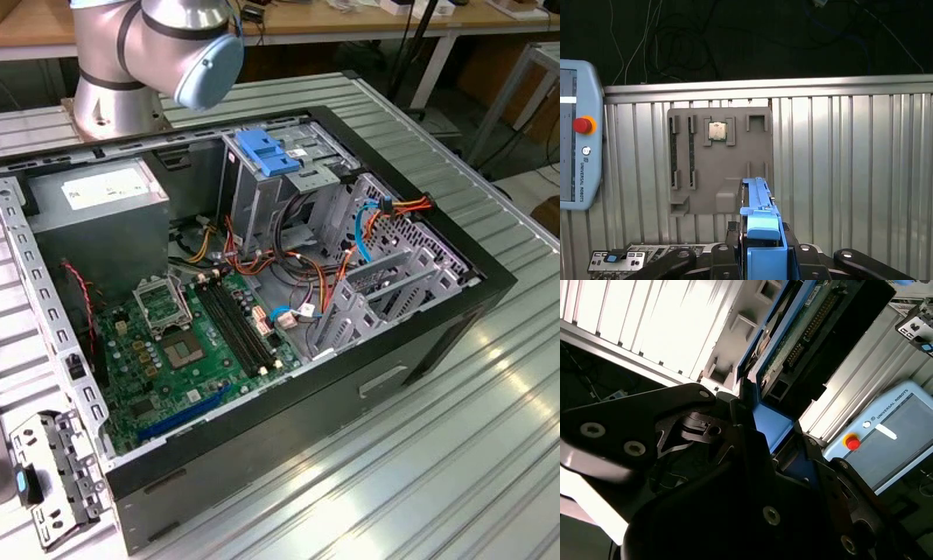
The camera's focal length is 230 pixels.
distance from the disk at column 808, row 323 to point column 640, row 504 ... 108 mm
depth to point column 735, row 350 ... 437 mm
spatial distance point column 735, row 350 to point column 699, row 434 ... 353 mm
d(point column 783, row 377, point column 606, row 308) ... 416 mm
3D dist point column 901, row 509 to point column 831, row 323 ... 2351 mm
